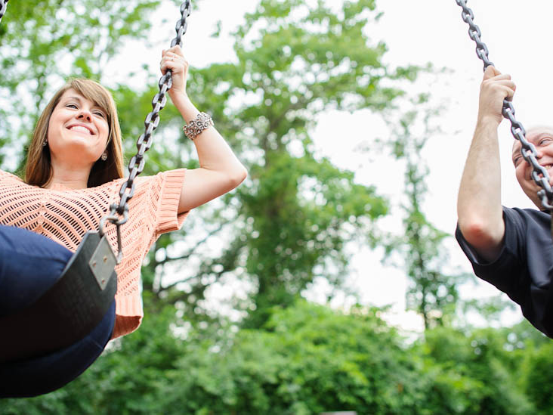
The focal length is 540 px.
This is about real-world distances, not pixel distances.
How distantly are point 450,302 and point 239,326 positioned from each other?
6982 mm

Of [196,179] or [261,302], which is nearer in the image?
[196,179]

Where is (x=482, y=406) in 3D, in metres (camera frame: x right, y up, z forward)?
(3.50, -3.37, 9.26)

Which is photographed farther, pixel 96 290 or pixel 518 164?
pixel 518 164

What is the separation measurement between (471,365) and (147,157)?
6.79 meters

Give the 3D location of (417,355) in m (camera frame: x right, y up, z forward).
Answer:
(2.25, -2.36, 8.68)

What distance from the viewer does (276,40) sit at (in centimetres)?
1260

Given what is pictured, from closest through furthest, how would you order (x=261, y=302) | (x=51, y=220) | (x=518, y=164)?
(x=51, y=220) → (x=518, y=164) → (x=261, y=302)

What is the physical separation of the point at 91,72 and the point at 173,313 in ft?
16.6

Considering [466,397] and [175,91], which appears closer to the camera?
[175,91]

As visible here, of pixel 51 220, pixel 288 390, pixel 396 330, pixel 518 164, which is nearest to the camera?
pixel 51 220

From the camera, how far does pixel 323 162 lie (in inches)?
501

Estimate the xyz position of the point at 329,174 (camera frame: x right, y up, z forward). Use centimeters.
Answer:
(122, 75, 1248)

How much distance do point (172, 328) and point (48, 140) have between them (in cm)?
867

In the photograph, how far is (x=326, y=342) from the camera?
8638mm

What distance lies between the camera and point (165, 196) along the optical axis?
78.6 inches

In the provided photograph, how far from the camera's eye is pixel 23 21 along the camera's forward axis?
7581 millimetres

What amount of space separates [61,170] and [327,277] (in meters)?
12.3

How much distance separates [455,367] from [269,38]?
8.21 m

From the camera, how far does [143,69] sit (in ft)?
33.3

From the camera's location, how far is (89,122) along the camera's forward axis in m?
2.01

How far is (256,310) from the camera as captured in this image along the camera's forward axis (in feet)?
41.2

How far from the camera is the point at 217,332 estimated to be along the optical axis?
10797 millimetres
